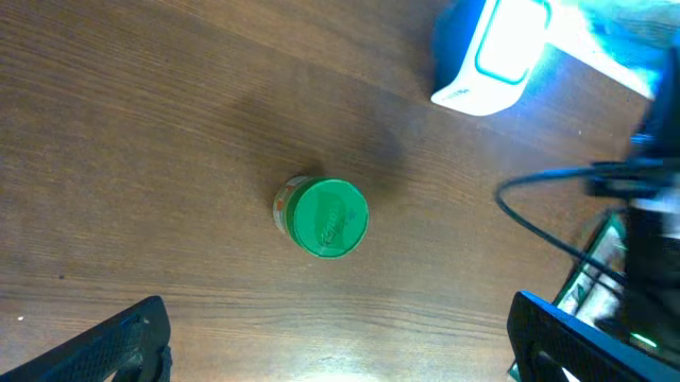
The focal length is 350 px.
The green-lidded jar at (326, 216) lies to the gripper's left.
The gripper's remaining advance to be level with the green-lidded jar at (326, 216) is 17.1 cm.
